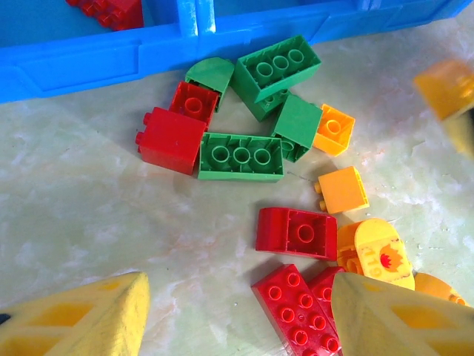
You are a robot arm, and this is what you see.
Counting only the direction the gripper points, the legos located at x=241, y=156 is ahead of the jaw tips by 5.3 inches.
